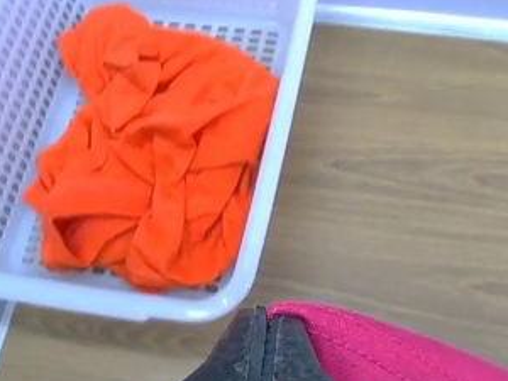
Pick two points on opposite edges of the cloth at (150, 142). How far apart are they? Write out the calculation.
True size ≈ 22.0 cm
Edges: (120, 276), (176, 30)
Apparent size = √((176 − 120)² + (276 − 30)²) = 252 px
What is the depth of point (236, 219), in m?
0.513
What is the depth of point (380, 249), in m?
0.530
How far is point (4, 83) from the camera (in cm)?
53.7
